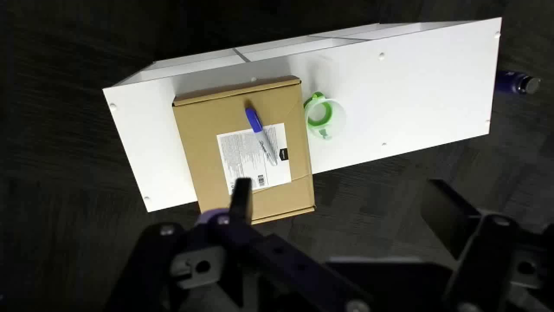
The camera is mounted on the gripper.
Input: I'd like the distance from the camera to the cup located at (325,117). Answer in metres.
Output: 0.755 metres
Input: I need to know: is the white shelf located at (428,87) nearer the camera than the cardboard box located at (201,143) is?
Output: no
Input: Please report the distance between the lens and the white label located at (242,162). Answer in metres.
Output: 0.665 metres
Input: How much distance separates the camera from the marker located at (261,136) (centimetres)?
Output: 64.8 centimetres
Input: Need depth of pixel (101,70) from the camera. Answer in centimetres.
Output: 118.4 centimetres
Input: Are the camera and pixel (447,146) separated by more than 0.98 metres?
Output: yes
